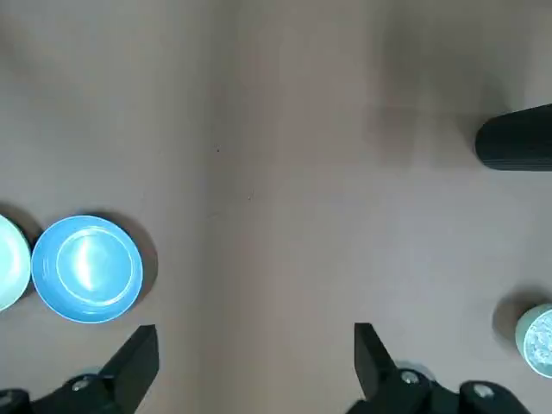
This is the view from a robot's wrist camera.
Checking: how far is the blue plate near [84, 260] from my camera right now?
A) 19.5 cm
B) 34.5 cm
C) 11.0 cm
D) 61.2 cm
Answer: D) 61.2 cm
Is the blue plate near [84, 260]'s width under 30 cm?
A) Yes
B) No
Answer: A) Yes
